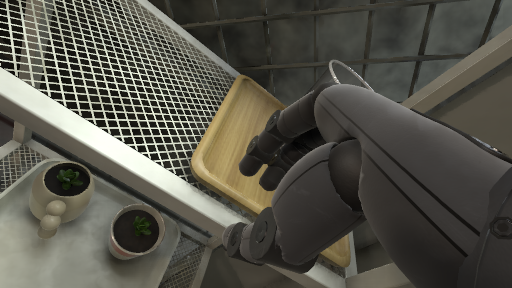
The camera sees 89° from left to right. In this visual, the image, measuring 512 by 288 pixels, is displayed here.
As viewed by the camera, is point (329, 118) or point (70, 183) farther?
point (70, 183)

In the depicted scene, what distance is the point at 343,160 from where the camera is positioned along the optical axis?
0.08m

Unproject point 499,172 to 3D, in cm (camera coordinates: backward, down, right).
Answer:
(-5.7, 0.6, 5.3)

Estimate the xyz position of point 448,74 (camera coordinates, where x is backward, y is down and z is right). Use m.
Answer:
(-0.332, -0.088, 0.243)

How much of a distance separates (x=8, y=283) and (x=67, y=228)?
114 mm

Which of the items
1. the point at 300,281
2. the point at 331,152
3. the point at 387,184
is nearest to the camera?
the point at 387,184

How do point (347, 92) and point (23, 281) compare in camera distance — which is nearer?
point (347, 92)

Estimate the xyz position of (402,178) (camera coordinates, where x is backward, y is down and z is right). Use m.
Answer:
(-0.064, 0.008, 0.035)

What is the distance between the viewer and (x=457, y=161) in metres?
0.06

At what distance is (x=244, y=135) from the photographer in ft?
0.99

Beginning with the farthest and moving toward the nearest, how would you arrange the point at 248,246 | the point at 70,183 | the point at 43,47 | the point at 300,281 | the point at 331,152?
the point at 70,183, the point at 43,47, the point at 300,281, the point at 248,246, the point at 331,152

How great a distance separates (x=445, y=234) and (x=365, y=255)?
2.092ft

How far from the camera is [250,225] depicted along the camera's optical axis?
132 millimetres

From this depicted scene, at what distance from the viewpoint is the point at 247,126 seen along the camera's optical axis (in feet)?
1.03

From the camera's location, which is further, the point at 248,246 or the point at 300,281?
the point at 300,281

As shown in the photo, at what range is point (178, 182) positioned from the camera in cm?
22.1

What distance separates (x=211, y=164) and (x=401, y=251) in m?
0.20

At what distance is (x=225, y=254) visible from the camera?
761 mm

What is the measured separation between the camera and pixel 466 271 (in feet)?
0.17

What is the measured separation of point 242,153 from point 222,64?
0.527 feet

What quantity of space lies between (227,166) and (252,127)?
80 millimetres

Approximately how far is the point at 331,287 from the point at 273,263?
19.0cm

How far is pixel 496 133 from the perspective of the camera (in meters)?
0.39
